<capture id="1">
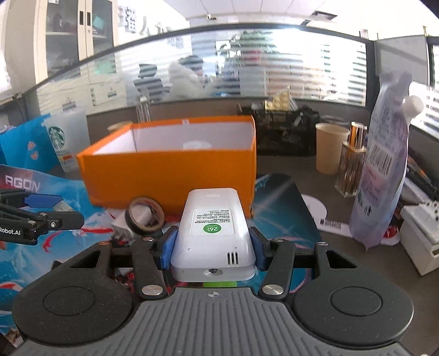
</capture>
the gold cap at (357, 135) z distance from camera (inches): 10.4
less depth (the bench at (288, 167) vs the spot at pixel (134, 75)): bench at (288, 167)
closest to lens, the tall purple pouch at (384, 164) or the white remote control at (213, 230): white remote control
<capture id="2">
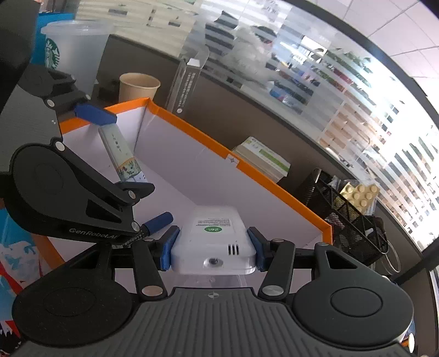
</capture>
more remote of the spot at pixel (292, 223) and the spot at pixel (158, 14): spot at pixel (158, 14)
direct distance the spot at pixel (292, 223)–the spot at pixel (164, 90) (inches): 14.5
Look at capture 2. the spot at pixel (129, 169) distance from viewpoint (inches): 7.2
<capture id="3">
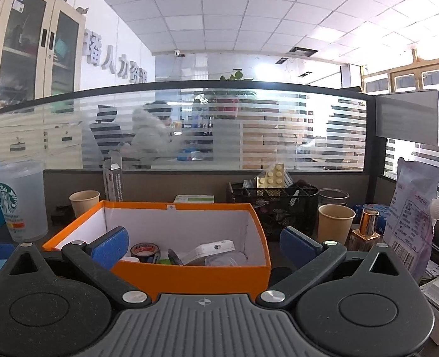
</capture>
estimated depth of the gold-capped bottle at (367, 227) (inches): 12.2
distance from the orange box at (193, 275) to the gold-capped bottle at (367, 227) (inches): 10.8
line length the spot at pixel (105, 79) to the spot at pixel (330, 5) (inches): 120.2
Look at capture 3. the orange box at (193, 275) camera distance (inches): 9.1
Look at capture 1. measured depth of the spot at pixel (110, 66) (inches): 21.4
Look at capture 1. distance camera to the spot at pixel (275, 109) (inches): 20.1
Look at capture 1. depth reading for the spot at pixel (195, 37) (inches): 18.5
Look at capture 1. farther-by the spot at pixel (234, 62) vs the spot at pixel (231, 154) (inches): 9.8
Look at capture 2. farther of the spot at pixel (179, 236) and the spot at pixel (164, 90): spot at pixel (164, 90)
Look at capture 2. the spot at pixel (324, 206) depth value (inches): 10.4
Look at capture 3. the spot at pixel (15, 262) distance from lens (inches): 2.2
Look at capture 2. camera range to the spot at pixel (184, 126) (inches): 9.4
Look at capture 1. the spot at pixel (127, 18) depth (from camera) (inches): 67.5
